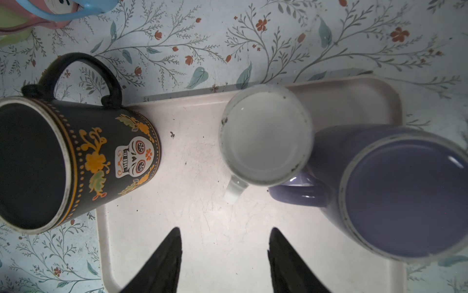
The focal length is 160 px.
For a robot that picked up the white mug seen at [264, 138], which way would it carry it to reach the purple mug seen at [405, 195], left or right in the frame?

right

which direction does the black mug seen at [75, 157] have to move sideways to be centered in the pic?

right

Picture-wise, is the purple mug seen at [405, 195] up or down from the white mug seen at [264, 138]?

down

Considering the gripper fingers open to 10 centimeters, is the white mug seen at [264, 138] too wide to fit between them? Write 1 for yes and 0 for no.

0

